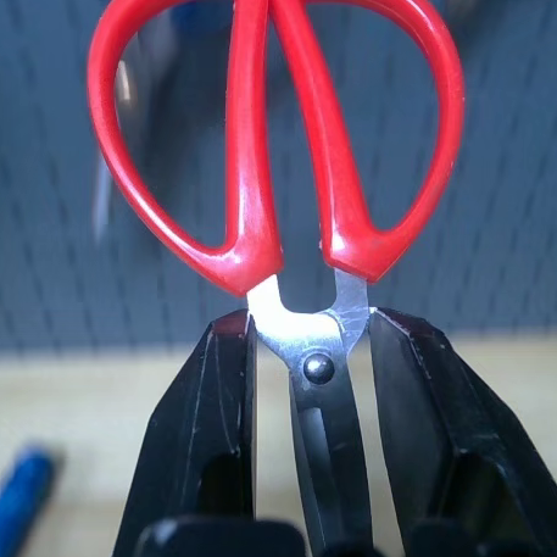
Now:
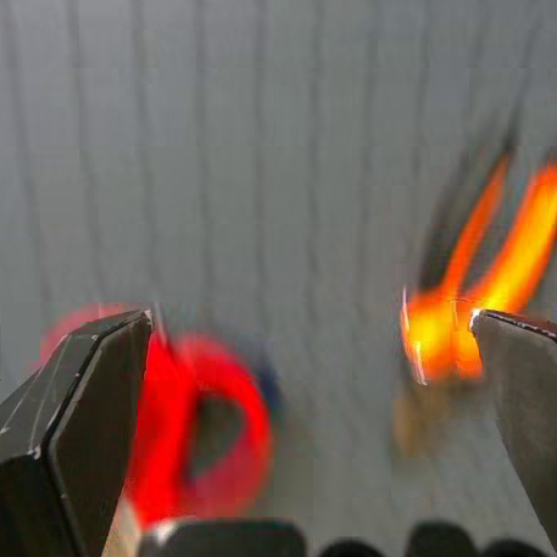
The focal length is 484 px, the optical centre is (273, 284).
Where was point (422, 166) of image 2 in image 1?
out of view
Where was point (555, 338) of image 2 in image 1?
on the gripper
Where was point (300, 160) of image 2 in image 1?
out of view
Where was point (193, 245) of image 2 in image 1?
out of view
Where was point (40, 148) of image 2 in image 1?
out of view
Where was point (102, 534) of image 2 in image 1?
on the gripper
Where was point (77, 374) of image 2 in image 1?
on the gripper
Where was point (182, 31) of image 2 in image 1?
out of view
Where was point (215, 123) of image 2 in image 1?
out of view
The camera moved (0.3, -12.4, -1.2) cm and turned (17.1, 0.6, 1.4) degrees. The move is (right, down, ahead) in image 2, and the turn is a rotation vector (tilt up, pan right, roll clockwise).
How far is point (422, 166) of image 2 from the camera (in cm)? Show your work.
Same point in image 1: out of view, so can't triangulate
Depth ~ 21.8 cm
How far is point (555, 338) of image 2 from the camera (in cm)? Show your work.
Same point in image 1: it moves with the camera, so can't triangulate
Depth ~ 8.1 cm
